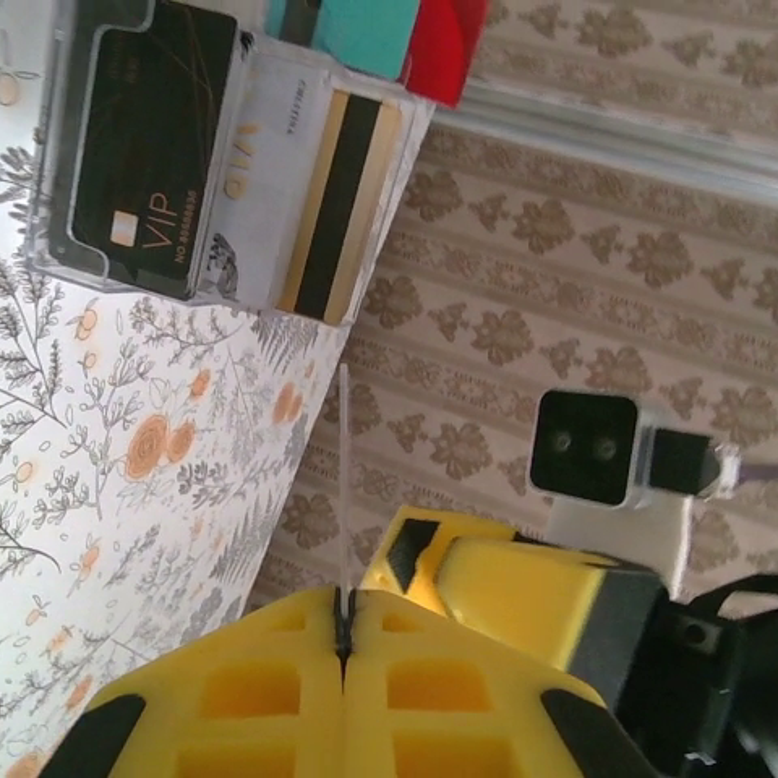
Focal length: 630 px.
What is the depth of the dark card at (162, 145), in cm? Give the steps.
Actual size ~ 4.3 cm
Opposite edges: (87, 132), (211, 155)
Apparent size = sqrt((211 - 87)**2 + (155 - 132)**2) = 126 px
Distance from the camera = focal length * actual size / apparent size = 630 * 4.3 / 126 = 21.5 cm
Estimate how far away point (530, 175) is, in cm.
75.7
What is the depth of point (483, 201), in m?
0.765
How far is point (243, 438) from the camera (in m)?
0.502
